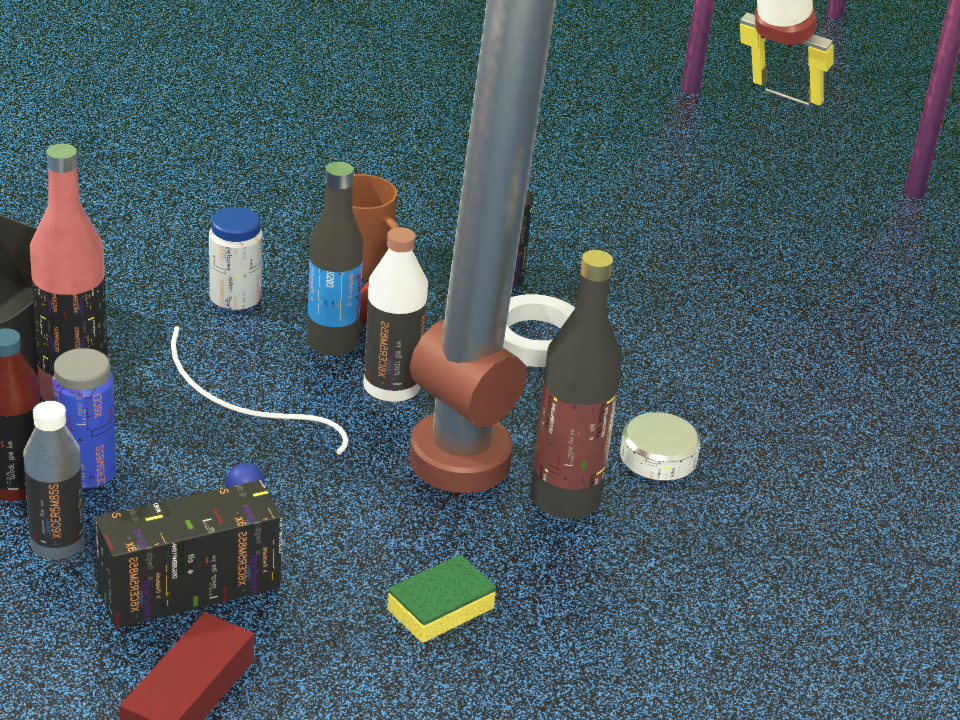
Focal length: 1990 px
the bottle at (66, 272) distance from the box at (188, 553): 0.36 m
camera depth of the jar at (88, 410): 1.99 m
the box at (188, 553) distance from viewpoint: 1.88 m
